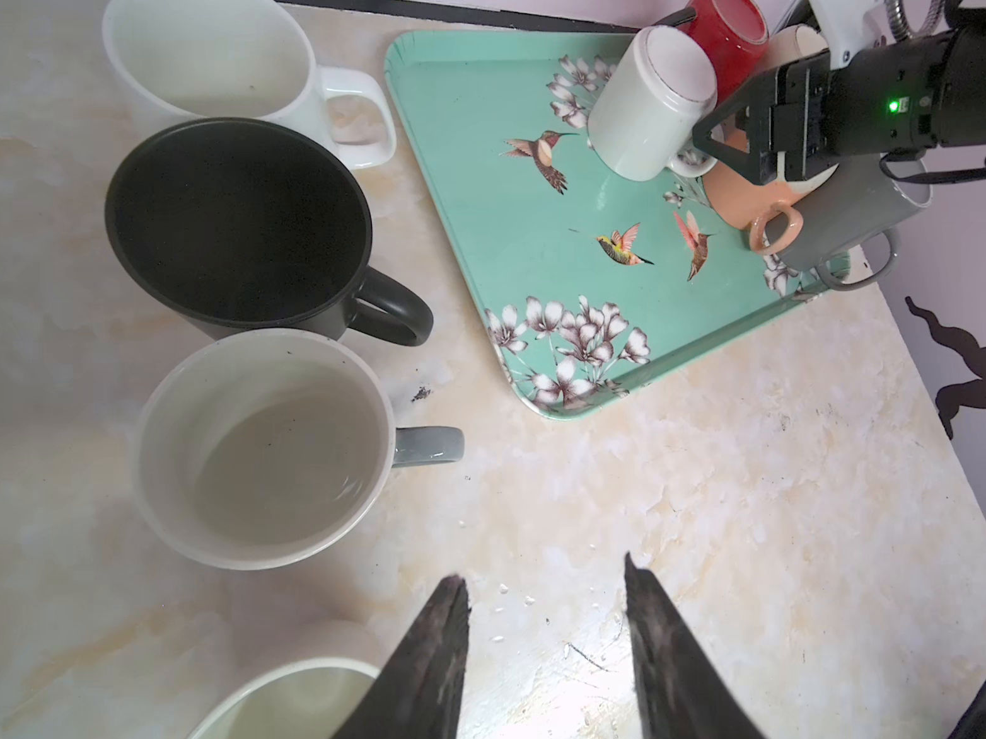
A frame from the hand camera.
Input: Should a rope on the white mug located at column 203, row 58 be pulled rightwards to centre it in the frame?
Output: yes
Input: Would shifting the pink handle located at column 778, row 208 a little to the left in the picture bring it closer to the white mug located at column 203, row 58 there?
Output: yes
